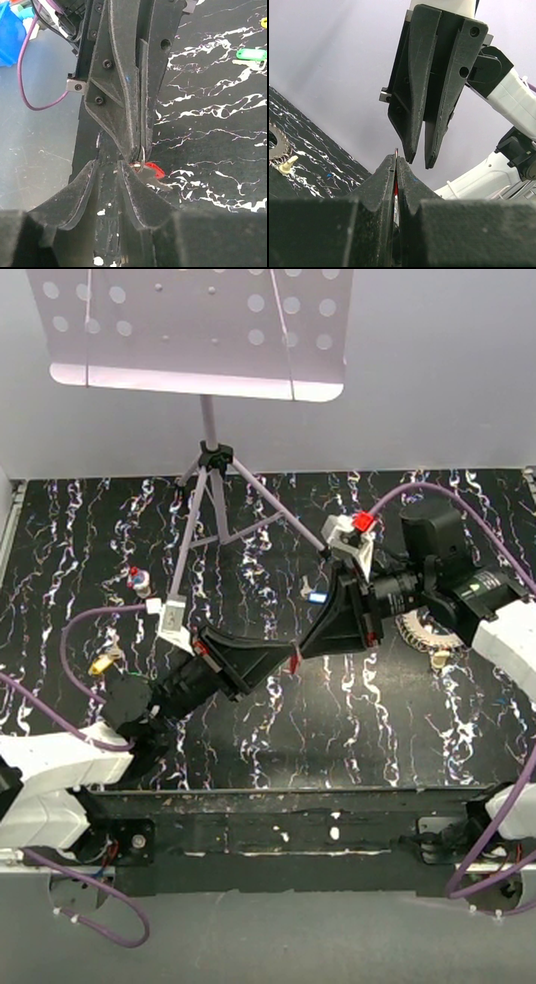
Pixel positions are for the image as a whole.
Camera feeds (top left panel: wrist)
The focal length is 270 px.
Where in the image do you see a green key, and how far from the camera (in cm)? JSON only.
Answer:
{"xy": [250, 54], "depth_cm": 46.7}

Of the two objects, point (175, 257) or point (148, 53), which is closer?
point (175, 257)

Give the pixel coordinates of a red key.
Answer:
(158,172)

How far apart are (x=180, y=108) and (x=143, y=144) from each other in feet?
1.105

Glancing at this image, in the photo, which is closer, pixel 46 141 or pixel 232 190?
pixel 232 190

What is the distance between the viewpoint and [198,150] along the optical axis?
43.4cm

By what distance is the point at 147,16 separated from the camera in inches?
7.05

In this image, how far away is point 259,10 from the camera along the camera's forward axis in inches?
19.69

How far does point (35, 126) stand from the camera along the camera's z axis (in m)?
0.621

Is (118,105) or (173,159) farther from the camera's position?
(173,159)

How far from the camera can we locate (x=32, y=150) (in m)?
0.591

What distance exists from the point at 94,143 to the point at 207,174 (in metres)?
0.224

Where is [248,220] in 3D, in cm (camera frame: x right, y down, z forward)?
(1.4, 1.1, 3.4)

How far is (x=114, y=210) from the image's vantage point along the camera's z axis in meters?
0.452

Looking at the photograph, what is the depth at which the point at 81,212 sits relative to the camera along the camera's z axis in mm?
75

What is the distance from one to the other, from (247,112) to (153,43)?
30.2 centimetres

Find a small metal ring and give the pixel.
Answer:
(143, 157)

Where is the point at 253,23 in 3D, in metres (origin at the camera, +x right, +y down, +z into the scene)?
(0.217, -0.199, 0.494)

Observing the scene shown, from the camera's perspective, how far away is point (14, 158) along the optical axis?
1.983 ft

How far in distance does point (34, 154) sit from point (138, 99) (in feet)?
1.577
